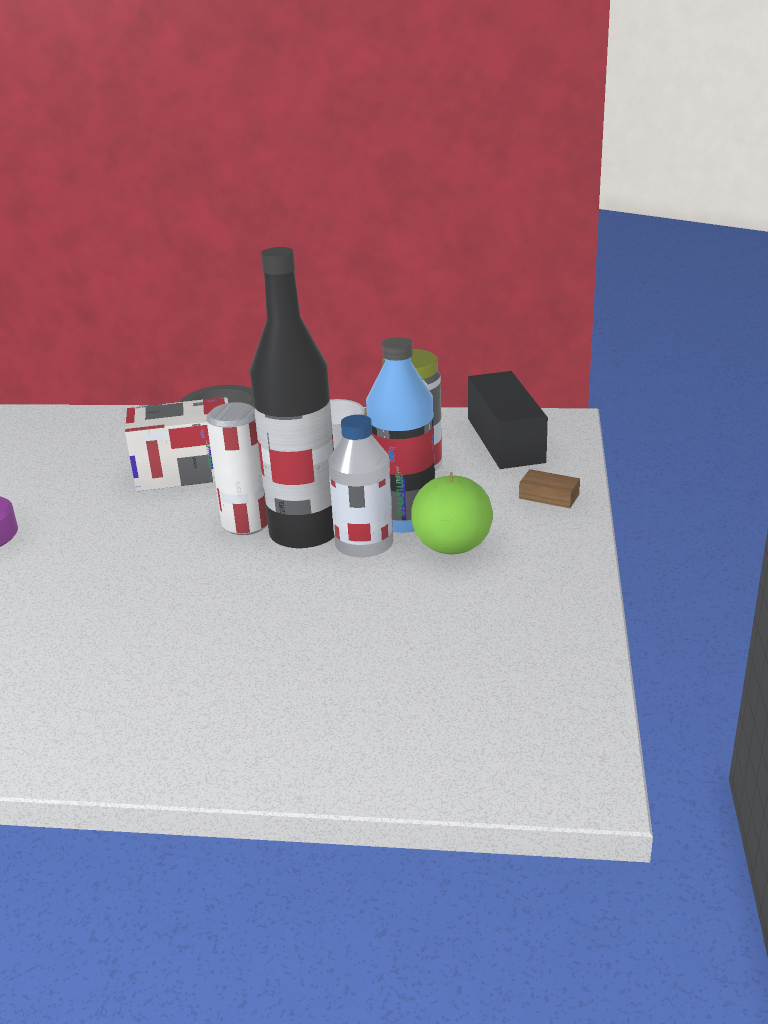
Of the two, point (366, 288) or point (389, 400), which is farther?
point (366, 288)

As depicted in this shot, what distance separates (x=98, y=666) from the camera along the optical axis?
96.1cm

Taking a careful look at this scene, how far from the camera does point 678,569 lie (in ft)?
7.16

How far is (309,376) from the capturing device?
102.8 centimetres

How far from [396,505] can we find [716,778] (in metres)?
0.86

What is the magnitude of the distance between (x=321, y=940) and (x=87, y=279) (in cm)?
107.2

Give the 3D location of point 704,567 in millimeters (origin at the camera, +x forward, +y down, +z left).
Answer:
(2185, 113, -650)

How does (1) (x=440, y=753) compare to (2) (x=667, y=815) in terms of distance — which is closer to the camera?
(1) (x=440, y=753)

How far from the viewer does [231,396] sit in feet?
4.48

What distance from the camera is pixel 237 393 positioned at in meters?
1.36

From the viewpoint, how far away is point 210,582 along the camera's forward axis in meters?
1.07

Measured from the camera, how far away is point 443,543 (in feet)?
3.48

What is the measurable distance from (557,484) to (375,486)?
223 mm

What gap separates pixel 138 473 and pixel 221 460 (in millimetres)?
172

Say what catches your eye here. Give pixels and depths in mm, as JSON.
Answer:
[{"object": "box", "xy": [507, 420], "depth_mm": 1218}]

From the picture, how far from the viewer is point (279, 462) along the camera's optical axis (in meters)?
1.07

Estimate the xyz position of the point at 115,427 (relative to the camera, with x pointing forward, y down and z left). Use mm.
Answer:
(1392, -109, 347)

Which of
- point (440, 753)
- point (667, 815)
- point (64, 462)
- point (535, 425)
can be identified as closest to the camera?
point (440, 753)
